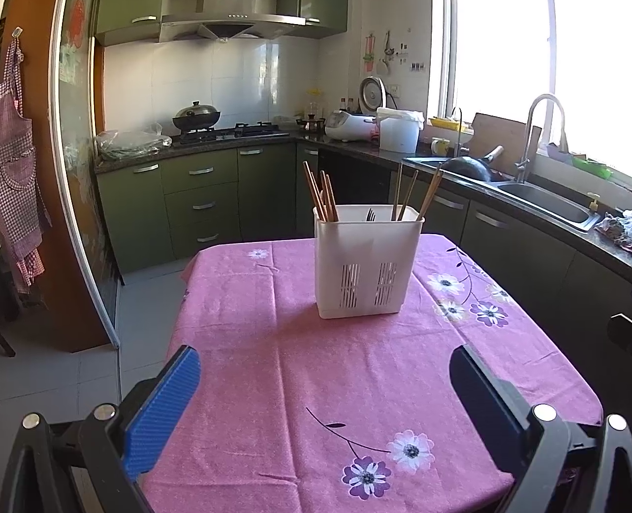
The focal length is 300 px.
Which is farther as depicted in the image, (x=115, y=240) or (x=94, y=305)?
(x=115, y=240)

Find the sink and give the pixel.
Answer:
(559, 211)

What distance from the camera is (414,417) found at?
0.293m

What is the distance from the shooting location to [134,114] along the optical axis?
66.41 inches

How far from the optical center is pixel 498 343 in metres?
0.389

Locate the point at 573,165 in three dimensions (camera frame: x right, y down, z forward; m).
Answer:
(1.131, -0.418, 0.932)

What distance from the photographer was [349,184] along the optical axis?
1494mm

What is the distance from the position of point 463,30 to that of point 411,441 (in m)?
2.013

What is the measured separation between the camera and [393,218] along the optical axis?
419mm

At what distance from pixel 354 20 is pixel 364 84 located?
2.281 feet

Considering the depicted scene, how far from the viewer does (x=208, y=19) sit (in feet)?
4.335

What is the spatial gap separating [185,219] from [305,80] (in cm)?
151.3

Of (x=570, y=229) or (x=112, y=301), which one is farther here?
(x=112, y=301)

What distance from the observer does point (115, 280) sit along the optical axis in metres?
1.587

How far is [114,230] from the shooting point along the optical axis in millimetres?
1524

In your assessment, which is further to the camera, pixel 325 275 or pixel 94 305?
pixel 94 305

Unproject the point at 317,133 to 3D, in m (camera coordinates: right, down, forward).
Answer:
(0.008, -0.849, 1.973)

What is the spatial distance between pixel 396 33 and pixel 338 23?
494 mm
